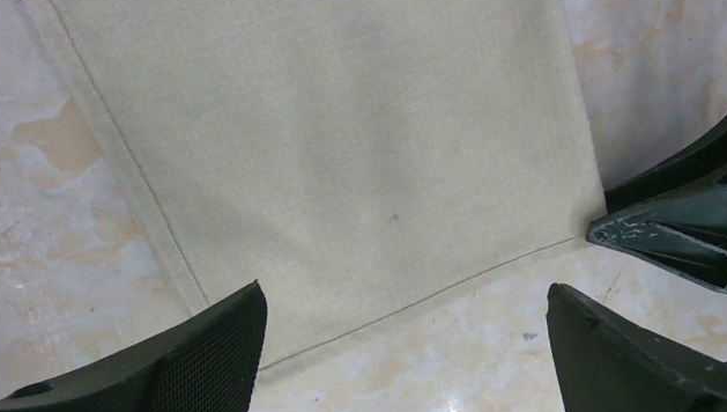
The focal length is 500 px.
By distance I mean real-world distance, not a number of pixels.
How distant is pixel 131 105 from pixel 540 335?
27.6 cm

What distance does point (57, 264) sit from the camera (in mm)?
243

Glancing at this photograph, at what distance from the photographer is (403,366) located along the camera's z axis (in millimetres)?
303

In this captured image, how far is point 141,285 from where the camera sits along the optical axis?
0.835ft

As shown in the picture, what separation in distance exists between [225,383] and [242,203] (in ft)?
0.502

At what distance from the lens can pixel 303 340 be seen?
0.282 m

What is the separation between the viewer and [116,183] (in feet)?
0.799

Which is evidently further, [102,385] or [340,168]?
[340,168]

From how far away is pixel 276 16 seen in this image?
24.8 centimetres

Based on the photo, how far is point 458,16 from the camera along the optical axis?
0.887 feet

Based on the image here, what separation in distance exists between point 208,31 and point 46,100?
0.075 meters

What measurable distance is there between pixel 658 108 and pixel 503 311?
0.169m

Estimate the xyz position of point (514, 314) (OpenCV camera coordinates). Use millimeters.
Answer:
(99, 71, 317)

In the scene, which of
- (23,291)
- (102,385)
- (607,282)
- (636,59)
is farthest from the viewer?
(607,282)

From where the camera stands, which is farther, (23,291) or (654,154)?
(654,154)

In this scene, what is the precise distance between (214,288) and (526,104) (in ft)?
0.664

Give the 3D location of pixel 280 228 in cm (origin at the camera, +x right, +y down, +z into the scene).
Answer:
(-4.3, 1.2, 26.7)

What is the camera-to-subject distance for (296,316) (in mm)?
278

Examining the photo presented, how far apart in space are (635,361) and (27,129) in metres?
0.251

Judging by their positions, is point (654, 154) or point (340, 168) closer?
point (340, 168)

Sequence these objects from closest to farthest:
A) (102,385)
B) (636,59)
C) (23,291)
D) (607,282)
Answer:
(102,385)
(23,291)
(636,59)
(607,282)

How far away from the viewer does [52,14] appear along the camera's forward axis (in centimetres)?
22.6

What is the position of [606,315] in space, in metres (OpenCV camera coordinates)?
(0.056, 0.025, 0.109)
